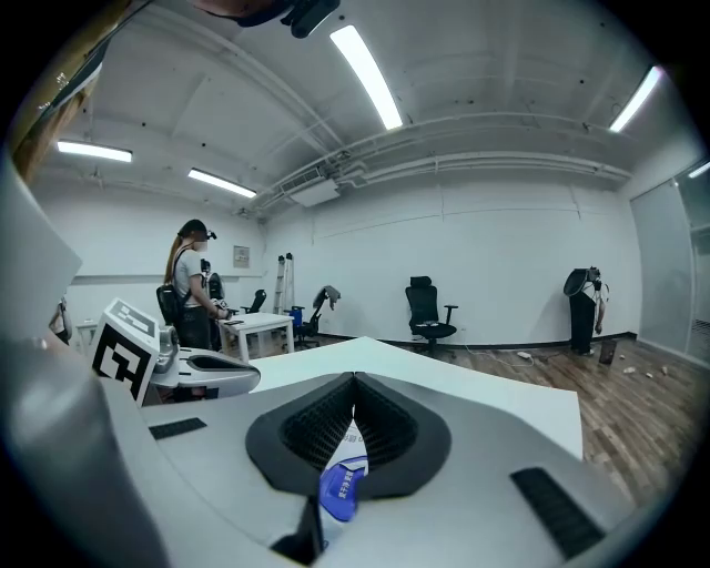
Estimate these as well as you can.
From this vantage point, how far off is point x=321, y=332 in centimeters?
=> It's about 325 cm away.
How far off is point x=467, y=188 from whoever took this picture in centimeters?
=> Estimated at 205 cm.
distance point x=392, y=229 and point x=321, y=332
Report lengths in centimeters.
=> Best guess: 235 cm.
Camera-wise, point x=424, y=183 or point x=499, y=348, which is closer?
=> It's point x=499, y=348.
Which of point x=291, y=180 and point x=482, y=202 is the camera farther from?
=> The more distant is point x=291, y=180.
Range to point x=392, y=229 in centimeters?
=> 261 cm.
